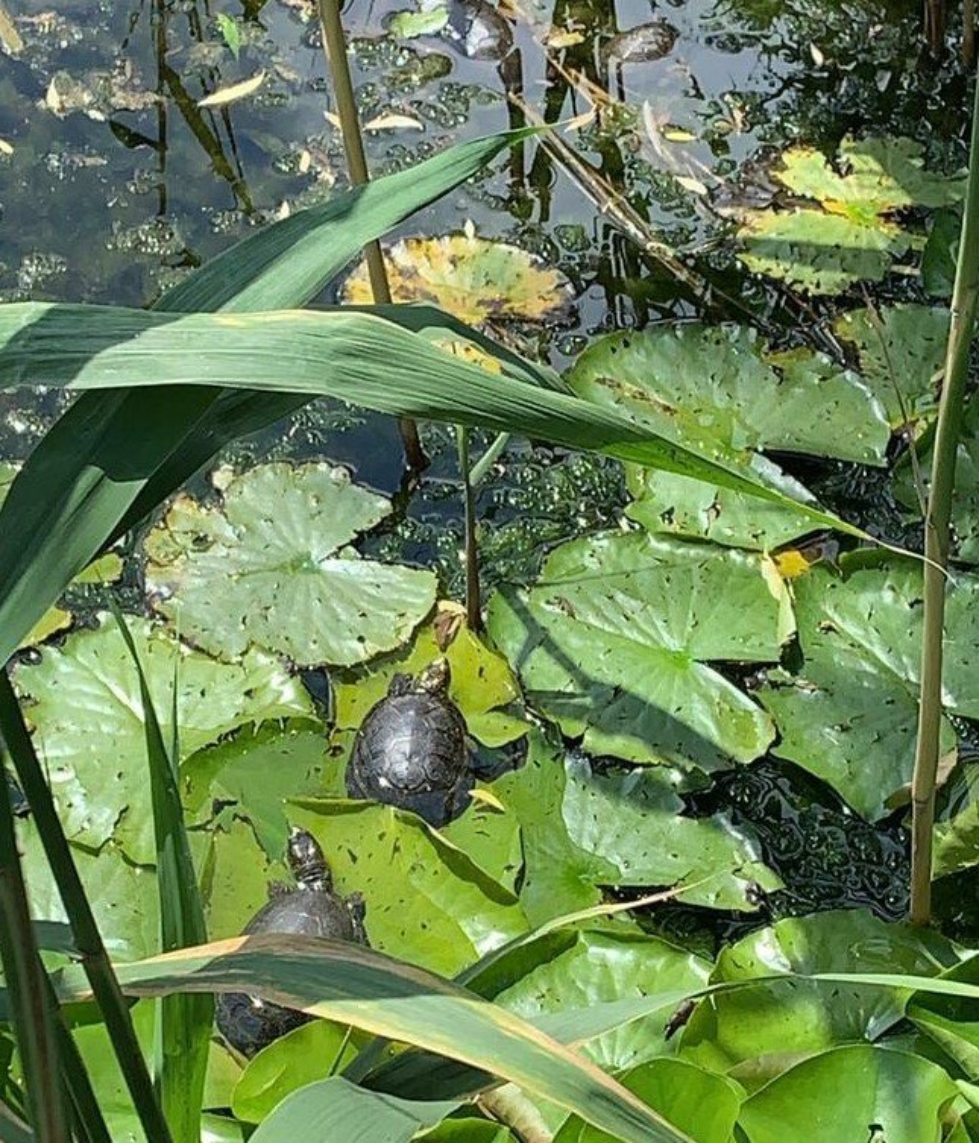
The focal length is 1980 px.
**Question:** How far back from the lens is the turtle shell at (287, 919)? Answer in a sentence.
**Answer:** The depth is 1.22 m.

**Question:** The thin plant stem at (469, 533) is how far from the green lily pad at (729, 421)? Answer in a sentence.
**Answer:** That's roughly 0.26 m.

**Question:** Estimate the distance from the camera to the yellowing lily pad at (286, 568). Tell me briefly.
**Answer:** 1.47 m, roughly.

